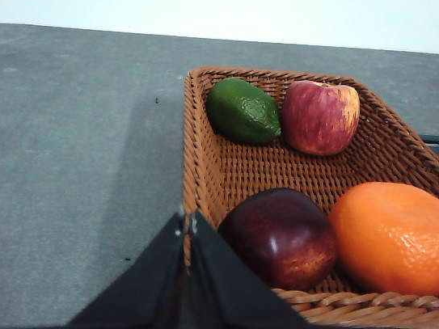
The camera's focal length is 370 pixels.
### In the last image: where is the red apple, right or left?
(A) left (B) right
B

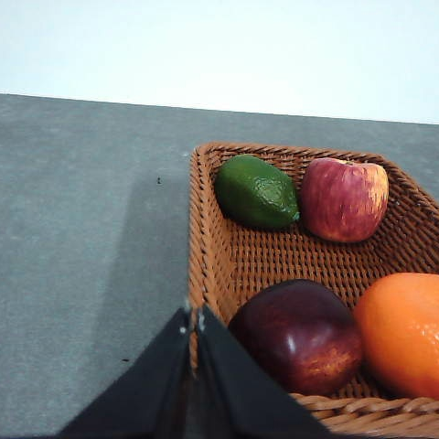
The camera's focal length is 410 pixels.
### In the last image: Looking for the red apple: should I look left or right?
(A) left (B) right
B

